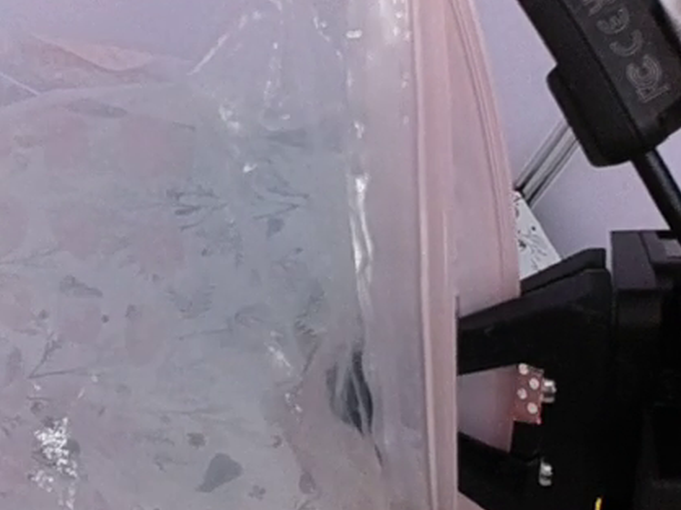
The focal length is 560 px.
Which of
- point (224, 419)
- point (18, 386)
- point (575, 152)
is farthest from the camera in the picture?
point (575, 152)

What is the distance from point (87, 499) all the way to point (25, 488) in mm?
36

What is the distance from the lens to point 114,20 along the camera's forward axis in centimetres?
44.3

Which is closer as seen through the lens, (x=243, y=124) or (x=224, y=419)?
(x=224, y=419)

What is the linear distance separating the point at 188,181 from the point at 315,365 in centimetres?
20.4

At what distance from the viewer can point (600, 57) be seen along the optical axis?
0.09 m

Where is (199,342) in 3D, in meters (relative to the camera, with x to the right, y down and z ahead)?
(-0.097, 0.060, 0.372)

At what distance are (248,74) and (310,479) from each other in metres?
0.38

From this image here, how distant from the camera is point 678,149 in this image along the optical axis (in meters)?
0.56

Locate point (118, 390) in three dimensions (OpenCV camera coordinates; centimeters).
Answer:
(-14.0, 8.4, 32.3)

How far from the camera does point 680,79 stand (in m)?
0.09

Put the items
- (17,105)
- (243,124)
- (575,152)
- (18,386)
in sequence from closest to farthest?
(18,386) → (17,105) → (243,124) → (575,152)

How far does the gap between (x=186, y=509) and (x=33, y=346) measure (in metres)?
0.14

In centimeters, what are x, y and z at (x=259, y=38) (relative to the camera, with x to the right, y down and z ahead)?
(-7.7, -20.7, 50.0)

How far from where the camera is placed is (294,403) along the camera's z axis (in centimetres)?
36.9

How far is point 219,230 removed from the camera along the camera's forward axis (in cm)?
45.2

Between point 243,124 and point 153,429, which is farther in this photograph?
point 243,124

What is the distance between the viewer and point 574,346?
0.327 ft

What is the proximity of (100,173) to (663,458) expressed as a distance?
1.502ft

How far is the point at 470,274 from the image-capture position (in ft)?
0.40

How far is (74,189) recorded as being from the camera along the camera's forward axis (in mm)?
417

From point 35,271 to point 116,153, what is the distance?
0.15m

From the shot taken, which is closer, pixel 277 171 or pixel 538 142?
pixel 277 171
